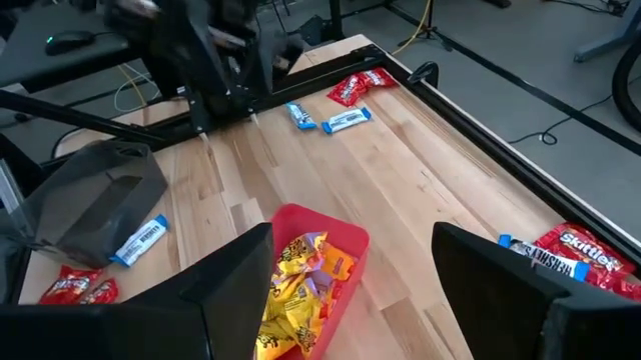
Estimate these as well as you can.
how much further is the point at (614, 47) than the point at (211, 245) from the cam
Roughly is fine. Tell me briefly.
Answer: My estimate is 1637 mm.
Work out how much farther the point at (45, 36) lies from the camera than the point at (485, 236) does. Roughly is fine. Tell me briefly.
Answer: 564 mm.
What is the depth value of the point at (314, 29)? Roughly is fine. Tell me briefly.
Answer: The camera is 2725 mm from the point at (314, 29).
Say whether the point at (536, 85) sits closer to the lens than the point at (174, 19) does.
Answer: nope
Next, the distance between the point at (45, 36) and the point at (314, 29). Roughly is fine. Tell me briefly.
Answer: Approximately 2072 mm.
